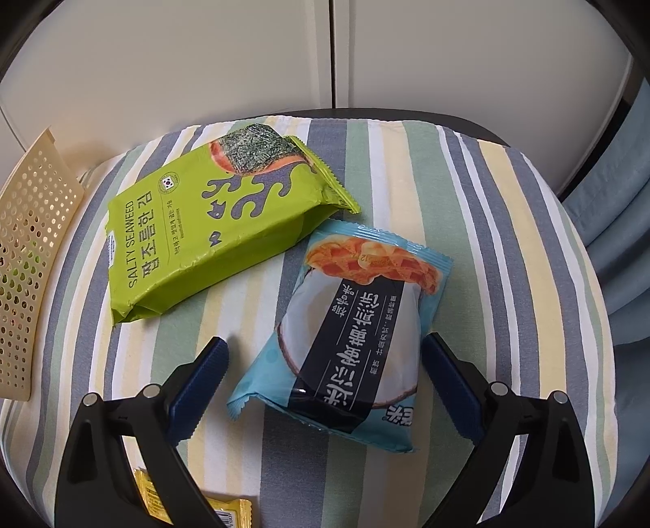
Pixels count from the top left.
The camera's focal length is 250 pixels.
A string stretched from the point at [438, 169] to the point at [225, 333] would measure 0.178 meters.
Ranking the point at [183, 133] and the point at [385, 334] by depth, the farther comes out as the point at [183, 133].
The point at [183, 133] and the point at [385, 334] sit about 0.254 meters from each other.
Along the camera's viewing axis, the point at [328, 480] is 0.086 meters out.
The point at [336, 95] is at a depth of 0.198 meters.
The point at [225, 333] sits 0.119 meters from the camera.
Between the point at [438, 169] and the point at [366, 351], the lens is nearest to the point at [366, 351].
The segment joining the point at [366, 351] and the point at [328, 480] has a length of 0.070 meters.
